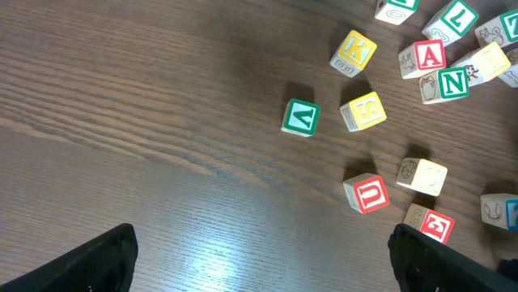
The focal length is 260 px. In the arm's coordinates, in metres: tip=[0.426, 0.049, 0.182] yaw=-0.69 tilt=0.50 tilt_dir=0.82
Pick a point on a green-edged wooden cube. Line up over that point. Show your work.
Green-edged wooden cube: at (303, 110)
Where the gripper would land: (253, 186)
Gap right in the image ≈ 0.047 m
Gap up in the image ≈ 0.076 m
Image right, in the arm's axes = (cos(yaw), sin(yaw)) = (cos(-0.69), sin(-0.69)) = (0.771, -0.637)
Image up, in the arm's axes = (-sin(yaw), cos(yaw)) = (0.637, 0.771)
Move = gap right × image right + gap up × image up = 0.047 × (0.771, -0.637) + 0.076 × (0.637, 0.771) = (0.085, 0.029) m
Goal = tip + move = (0.426, 0.049) + (0.085, 0.029) = (0.511, 0.078) m
Length of the move = √(0.085² + 0.029²) = 0.090 m
Already lined up (within 0.02 m)? 0.090 ≥ 0.02, so no
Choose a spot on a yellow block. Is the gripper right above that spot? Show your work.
Yellow block: at (357, 49)
Where the gripper would land: (253, 186)
Gap right in the image ≈ 0.101 m
Gap up in the image ≈ 0.138 m
Image right, in the arm's axes = (cos(yaw), sin(yaw)) = (cos(-0.69), sin(-0.69)) = (0.771, -0.637)
Image up, in the arm's axes = (-sin(yaw), cos(yaw)) = (0.637, 0.771)
Move = gap right × image right + gap up × image up = 0.101 × (0.771, -0.637) + 0.138 × (0.637, 0.771) = (0.166, 0.042) m
Goal = tip + move = (0.426, 0.049) + (0.166, 0.042) = (0.592, 0.091) m
Length of the move = √(0.166² + 0.042²) = 0.171 m
Lined up (within 0.02 m)? 0.171 ≥ 0.02, so no
